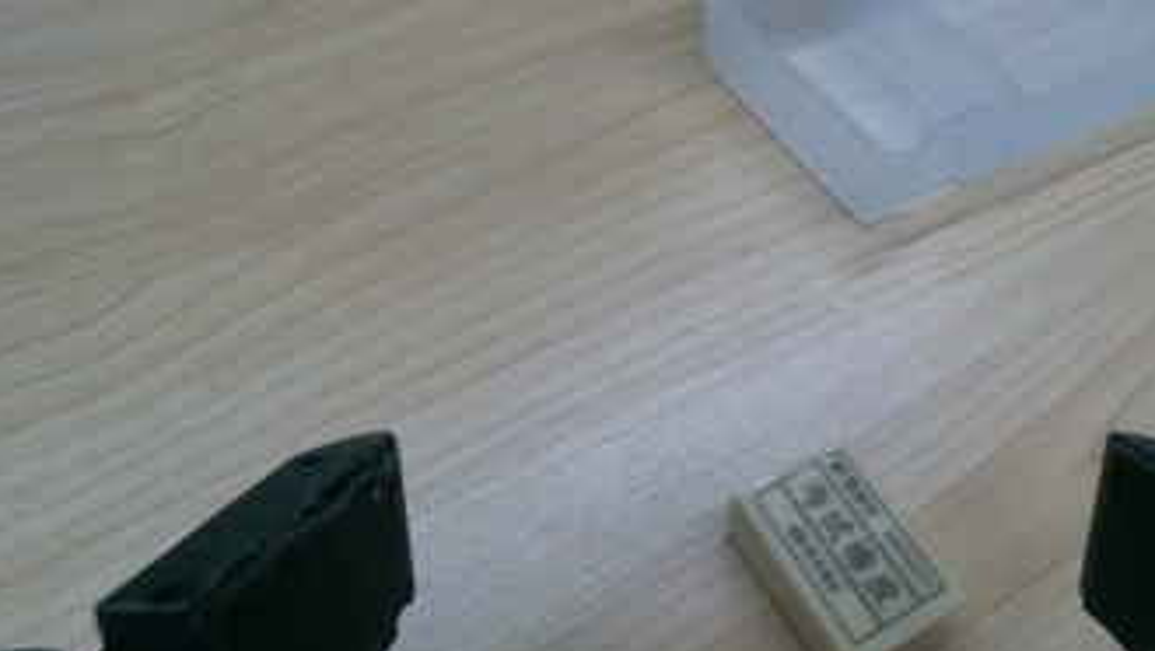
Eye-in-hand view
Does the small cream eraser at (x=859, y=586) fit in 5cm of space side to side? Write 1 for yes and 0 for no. 1
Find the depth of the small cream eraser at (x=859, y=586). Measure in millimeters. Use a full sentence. The distance from the camera to the small cream eraser at (x=859, y=586) is 112mm.
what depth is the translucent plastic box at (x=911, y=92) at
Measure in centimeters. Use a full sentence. Relative to the camera, the translucent plastic box at (x=911, y=92) sits at a depth of 19.1cm.
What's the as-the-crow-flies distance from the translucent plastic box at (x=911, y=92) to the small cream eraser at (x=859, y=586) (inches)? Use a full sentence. Taking depth into account, the translucent plastic box at (x=911, y=92) and the small cream eraser at (x=859, y=586) are 5.4in apart.
